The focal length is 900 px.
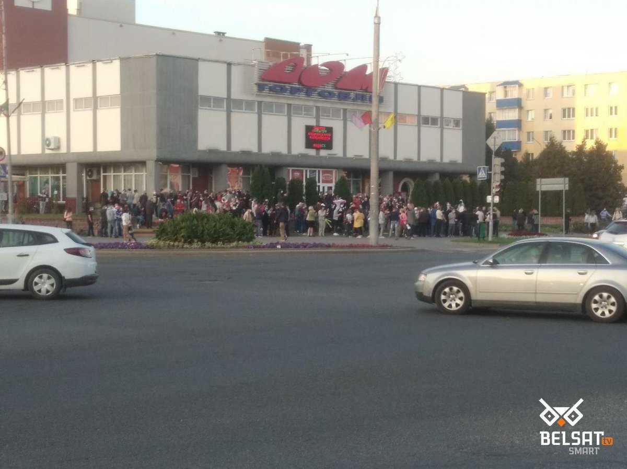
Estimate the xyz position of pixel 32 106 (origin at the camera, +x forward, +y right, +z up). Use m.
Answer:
(56.62, -17.67, 8.04)

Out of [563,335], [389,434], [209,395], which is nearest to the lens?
[389,434]

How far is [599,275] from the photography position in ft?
46.2

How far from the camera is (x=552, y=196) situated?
62688mm

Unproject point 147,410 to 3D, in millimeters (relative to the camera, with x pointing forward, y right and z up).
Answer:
(8000, -1476, -1558)

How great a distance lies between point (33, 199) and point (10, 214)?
20283mm

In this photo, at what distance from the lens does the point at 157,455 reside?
21.6ft

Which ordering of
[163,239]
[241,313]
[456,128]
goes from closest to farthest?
1. [241,313]
2. [163,239]
3. [456,128]

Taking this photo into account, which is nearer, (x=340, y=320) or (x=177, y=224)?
(x=340, y=320)

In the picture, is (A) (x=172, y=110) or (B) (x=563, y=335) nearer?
(B) (x=563, y=335)

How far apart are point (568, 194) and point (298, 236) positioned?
2708cm

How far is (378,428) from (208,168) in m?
50.0

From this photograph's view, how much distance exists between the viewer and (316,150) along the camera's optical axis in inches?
2349

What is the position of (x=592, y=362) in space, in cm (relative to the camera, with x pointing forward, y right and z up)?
(1034, 320, -146)

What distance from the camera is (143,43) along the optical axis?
213 ft

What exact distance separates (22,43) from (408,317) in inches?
2010

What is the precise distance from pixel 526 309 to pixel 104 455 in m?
9.48

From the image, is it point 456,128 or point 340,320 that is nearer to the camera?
point 340,320

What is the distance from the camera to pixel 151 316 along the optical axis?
48.6 feet

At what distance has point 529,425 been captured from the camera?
7395 mm

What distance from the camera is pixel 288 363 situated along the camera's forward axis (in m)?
10.4

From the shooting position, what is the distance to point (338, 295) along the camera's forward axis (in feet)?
60.2

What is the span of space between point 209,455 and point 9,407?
2511 mm
